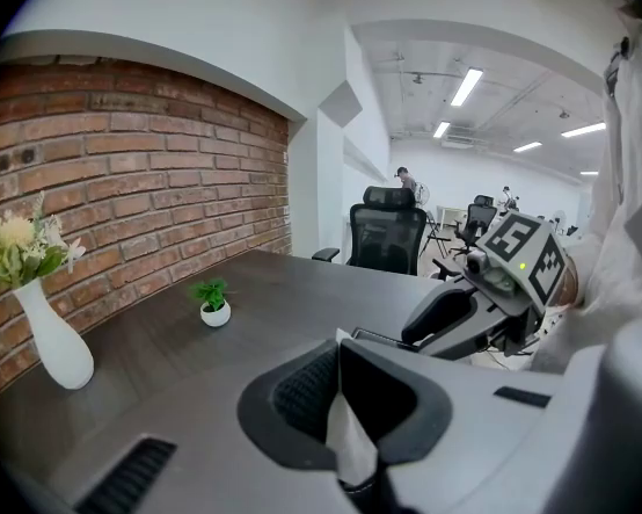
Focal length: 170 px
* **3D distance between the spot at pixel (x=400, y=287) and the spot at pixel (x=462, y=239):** 109.1 inches
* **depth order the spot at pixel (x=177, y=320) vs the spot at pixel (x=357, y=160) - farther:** the spot at pixel (x=357, y=160)
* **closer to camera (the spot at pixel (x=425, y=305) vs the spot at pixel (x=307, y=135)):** the spot at pixel (x=425, y=305)
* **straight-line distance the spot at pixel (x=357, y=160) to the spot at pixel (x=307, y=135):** 62.8 inches
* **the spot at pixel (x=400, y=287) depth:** 19.2 inches
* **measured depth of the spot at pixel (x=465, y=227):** 91.7 inches
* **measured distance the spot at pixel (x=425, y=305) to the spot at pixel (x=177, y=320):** 19.9 inches
